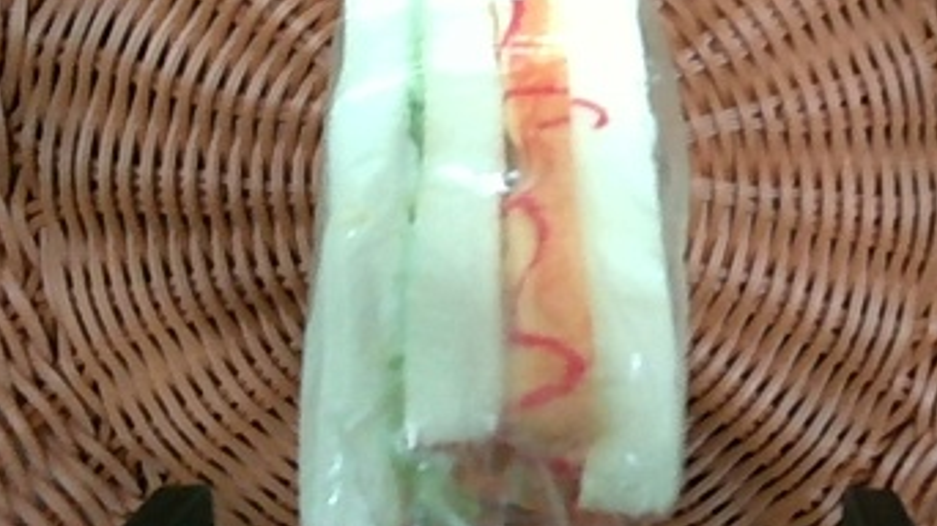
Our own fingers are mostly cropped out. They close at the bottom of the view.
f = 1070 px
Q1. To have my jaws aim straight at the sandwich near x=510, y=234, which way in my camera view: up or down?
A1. Up.

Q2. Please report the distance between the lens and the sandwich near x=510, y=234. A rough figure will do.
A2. 0.15 m.

